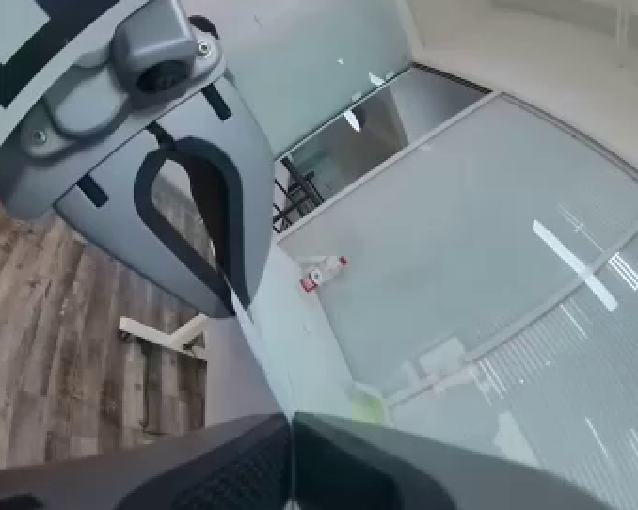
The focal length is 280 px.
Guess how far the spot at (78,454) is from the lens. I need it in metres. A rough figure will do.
roughly 0.54 m
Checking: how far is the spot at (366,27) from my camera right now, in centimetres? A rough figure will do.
roughly 168 cm
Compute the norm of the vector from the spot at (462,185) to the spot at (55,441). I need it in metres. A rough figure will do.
roughly 1.76 m
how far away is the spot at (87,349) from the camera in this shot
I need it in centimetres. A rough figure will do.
roughly 80 cm
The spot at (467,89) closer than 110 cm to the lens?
nope
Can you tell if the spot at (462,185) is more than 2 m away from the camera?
nope
